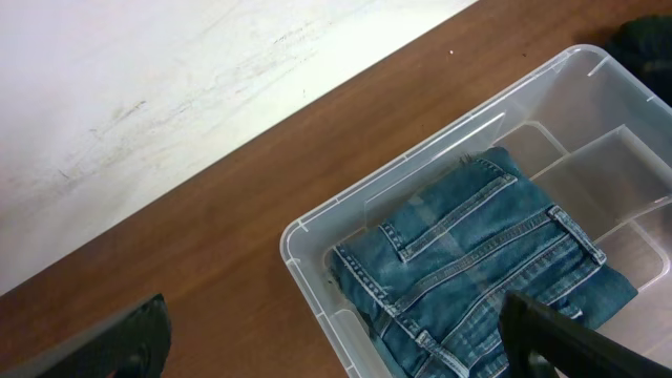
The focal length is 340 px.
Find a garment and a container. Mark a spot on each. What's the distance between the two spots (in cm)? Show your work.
Garment: pixel (477, 240), depth ≈ 34.4 cm
Container: pixel (580, 122), depth ≈ 40.6 cm
Gap in the image plane ≈ 20.1 cm
Depth gap = 40.6 − 34.4 = 6.2 cm
Total distance = √(gap in the image plane² + depth gap²) = √(20.1² + 6.2²) = 21.0 cm
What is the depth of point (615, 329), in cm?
39.0
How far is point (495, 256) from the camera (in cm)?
33.6
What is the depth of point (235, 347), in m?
0.442
